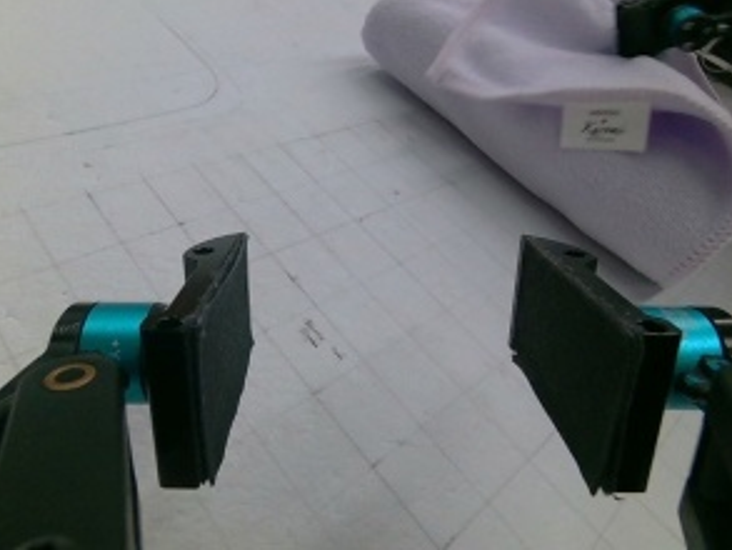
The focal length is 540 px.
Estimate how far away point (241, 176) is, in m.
0.201
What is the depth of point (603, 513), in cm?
14.5
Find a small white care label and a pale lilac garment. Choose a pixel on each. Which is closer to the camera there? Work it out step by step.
Small white care label: pixel (603, 126), depth ≈ 20.9 cm
Pale lilac garment: pixel (500, 56), depth ≈ 23.5 cm
Depths: 20.9 < 23.5
Answer: small white care label
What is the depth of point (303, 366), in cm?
15.2
